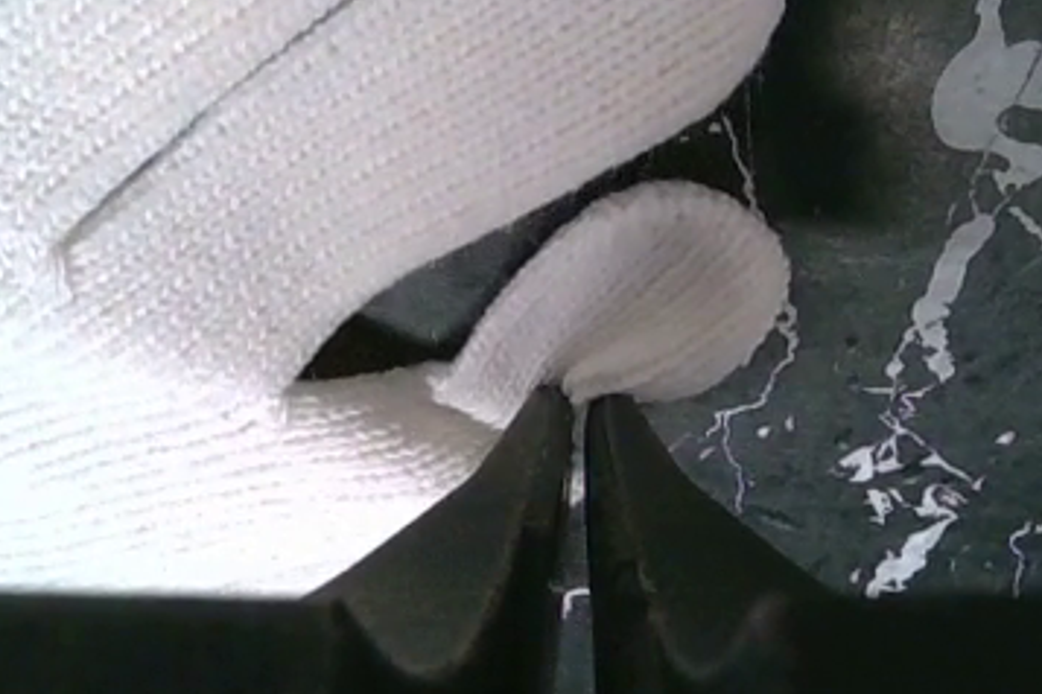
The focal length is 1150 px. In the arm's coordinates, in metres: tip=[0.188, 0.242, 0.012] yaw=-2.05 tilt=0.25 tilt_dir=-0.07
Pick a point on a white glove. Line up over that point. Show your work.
White glove: at (643, 290)
Spot straight below the gripper: (583, 393)
Error right in the picture ≈ 0.008 m
Error up in the picture ≈ 0.024 m
Picture right, in the arm's axes = (cos(yaw), sin(yaw)) = (cos(-2.05), sin(-2.05)) = (-0.461, -0.887)
Picture up, in the arm's axes = (-sin(yaw), cos(yaw)) = (0.887, -0.461)
Move = error right × picture right + error up × picture up = 0.008 × (-0.461, -0.887) + 0.024 × (0.887, -0.461) = (0.018, -0.018) m
Goal = tip + move = (0.188, 0.242) + (0.018, -0.018) = (0.206, 0.224) m
Length of the move = √(0.018² + (-0.018)²) = 0.025 m
Lined up to begin with (within 0.02 m)? 0.025 ≥ 0.02, so no
